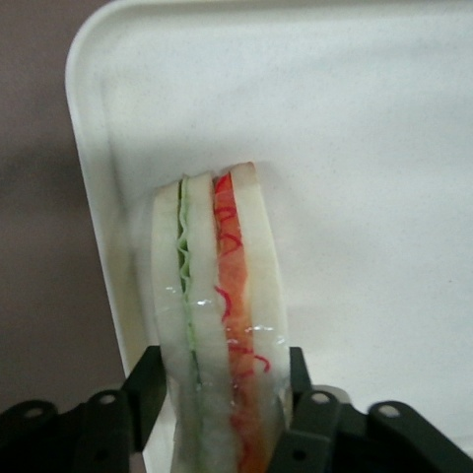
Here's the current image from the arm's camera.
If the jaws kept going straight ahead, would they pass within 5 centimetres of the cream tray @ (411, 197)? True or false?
False
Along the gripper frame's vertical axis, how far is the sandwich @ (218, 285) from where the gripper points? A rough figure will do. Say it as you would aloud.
Up four centimetres
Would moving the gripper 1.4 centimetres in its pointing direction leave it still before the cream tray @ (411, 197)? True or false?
True
